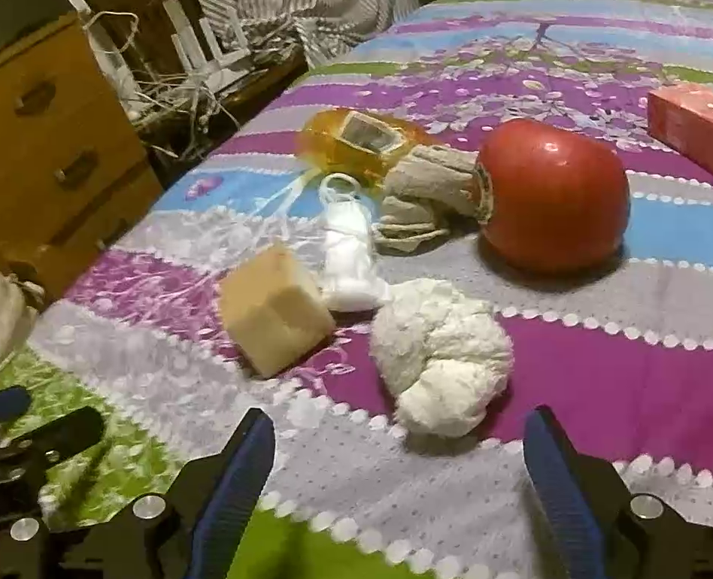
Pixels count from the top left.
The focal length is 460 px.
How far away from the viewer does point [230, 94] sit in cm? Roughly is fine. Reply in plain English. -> Roughly 111 cm from the viewpoint.
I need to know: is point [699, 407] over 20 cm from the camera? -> no
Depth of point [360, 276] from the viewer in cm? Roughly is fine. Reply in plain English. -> 21 cm or so.
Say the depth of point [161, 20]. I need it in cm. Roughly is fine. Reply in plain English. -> Depth: 121 cm.
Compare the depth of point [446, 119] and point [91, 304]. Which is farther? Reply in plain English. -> That would be point [446, 119].
